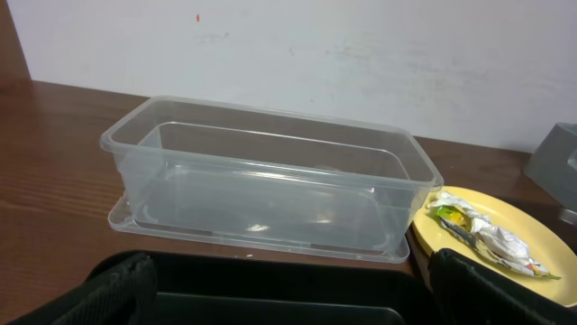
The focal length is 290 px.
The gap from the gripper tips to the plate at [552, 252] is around 400 mm.
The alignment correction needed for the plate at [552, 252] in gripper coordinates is 307 mm right and 171 mm down.
